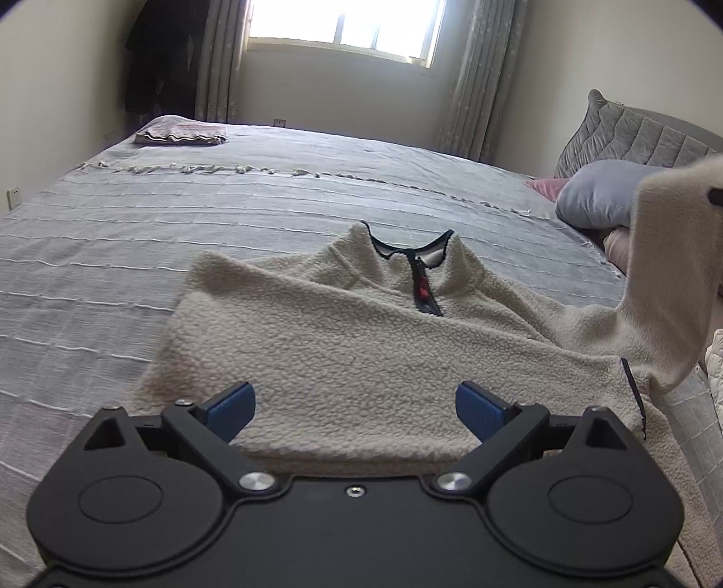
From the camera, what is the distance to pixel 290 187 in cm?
62.8

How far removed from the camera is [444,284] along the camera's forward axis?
39.8 cm

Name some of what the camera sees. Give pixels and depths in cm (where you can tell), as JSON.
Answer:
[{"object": "cream fleece pullover", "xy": [362, 353], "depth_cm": 27.9}, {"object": "grey bed", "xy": [226, 217], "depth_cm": 47.6}, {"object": "quilted headboard", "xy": [642, 140]}, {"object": "folded cloth", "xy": [181, 134], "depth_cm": 84.6}]

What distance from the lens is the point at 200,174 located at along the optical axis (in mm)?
632

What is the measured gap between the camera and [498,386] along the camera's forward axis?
278 mm

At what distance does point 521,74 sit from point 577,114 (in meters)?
0.724

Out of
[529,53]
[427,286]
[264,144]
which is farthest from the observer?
[529,53]

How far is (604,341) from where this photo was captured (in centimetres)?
37.3

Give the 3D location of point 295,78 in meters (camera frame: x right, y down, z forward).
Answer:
(-0.387, -1.496, 1.829)

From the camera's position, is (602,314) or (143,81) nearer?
(602,314)

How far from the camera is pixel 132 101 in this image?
4.585 feet

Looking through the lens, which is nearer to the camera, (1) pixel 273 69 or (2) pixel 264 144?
(2) pixel 264 144

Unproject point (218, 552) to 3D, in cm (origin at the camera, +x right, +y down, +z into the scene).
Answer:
(-2.2, 4.0, 4.0)

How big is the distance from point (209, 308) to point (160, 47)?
6.652 ft

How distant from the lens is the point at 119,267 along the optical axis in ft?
1.090

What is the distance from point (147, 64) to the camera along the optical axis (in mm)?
1280

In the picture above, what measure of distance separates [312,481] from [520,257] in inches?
25.11

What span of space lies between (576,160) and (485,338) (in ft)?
5.261
